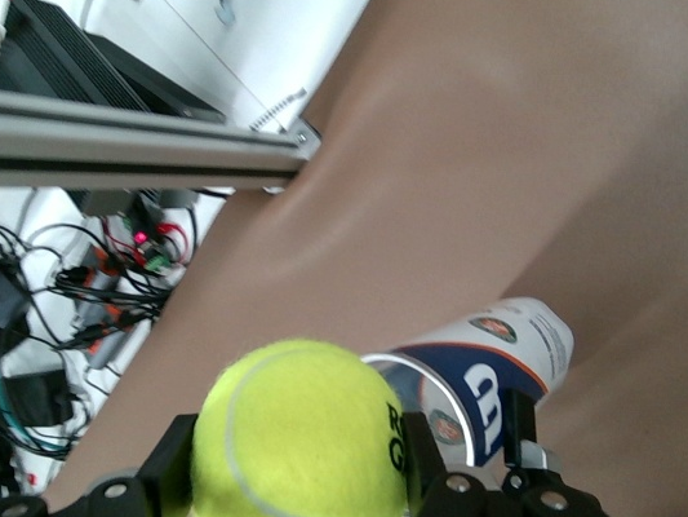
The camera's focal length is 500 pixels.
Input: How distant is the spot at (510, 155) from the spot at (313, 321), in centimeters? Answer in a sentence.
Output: The 3D distance between the spot at (313, 321) and the spot at (510, 155) comes to 24.3 centimeters.
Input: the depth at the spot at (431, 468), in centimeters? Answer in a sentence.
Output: From the lens, the spot at (431, 468) is about 12.2 centimeters away.
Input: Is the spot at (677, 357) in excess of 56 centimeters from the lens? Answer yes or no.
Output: No
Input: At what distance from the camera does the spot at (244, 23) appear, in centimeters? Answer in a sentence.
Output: As far as I can tell, the spot at (244, 23) is 51.8 centimeters from the camera.
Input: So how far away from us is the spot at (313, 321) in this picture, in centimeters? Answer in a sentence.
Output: From where the picture was taken, the spot at (313, 321) is about 50.3 centimeters away.
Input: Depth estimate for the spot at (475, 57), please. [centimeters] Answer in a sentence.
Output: Along the camera's viewing axis, the spot at (475, 57) is 39.3 centimeters out.
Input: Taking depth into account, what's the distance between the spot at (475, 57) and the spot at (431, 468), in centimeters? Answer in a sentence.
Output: The spot at (475, 57) and the spot at (431, 468) sit about 35.3 centimeters from each other.
